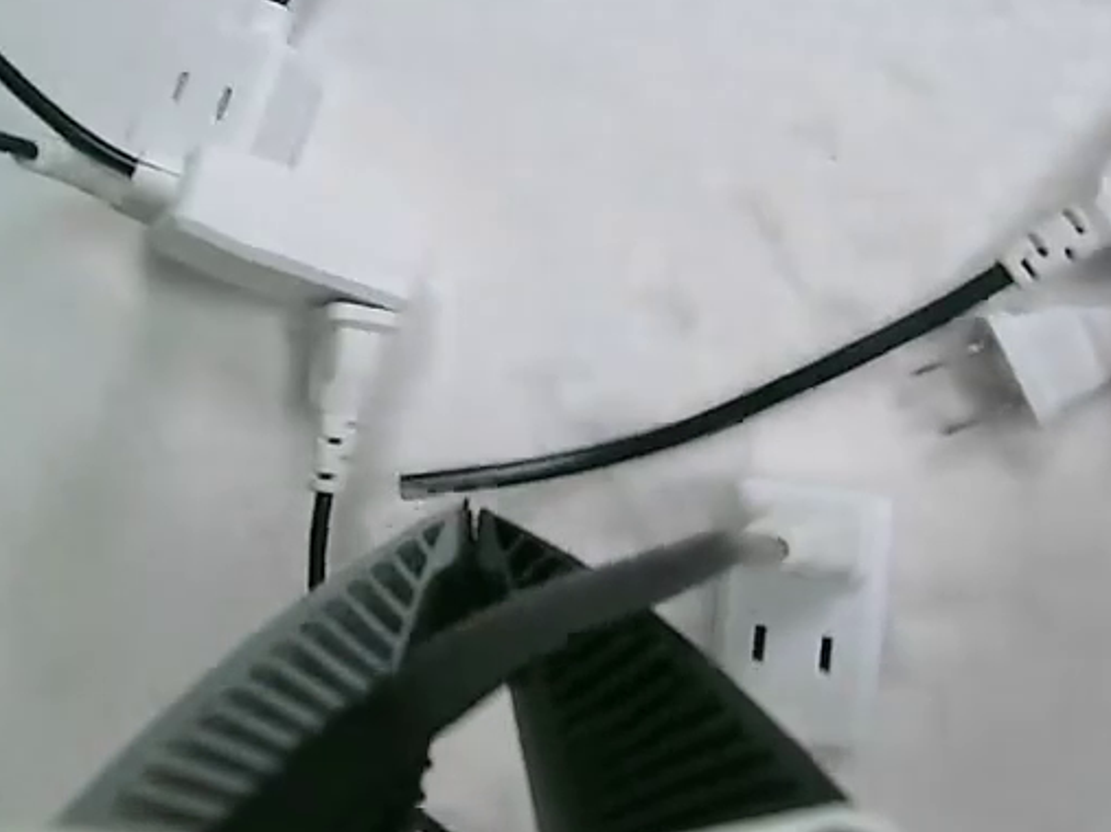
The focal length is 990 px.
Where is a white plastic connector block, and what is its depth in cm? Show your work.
Position in the image: (798, 638)
Edge pixels: (716, 603), (883, 625)
Apparent size = √((883 − 716)² + (625 − 603)²) = 168 px
True size ≈ 3.3 cm
Distance = focal length × true size ÷ apparent size = 990 × 3.3 ÷ 168 = 19.4 cm
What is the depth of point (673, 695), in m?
0.097
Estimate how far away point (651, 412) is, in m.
0.210
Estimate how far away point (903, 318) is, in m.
0.196
